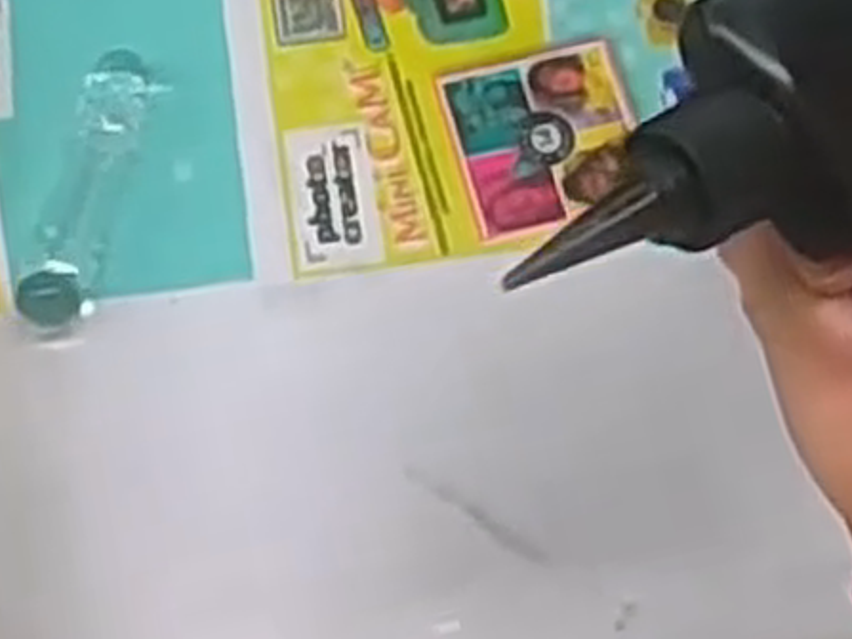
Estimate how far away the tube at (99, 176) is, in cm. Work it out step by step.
Edges: (133, 53), (40, 336)
Physical size ≈ 9.7 cm
Size in the image = √((133 − 40)² + (336 − 53)²) = 298 px
Focal length ≈ 1520 px
Distance = focal length × physical size ÷ size in the image = 1520 × 9.7 ÷ 298 = 49.5 cm
